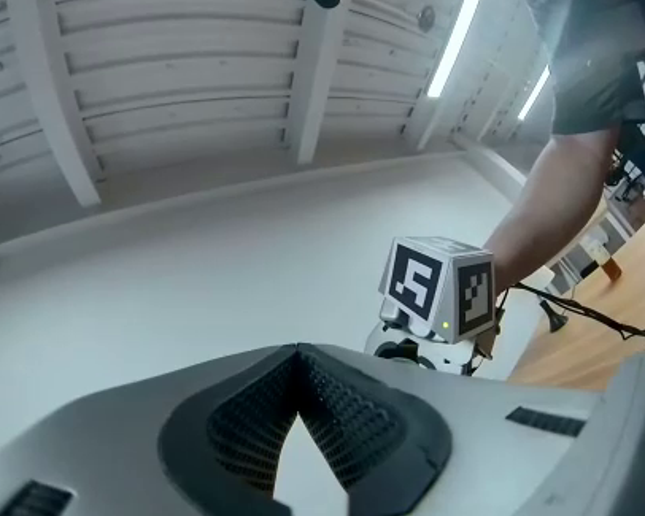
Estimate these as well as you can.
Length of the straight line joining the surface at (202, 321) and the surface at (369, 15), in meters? 2.29
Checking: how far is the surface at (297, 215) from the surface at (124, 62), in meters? 1.45
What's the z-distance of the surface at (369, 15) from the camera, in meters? 1.19
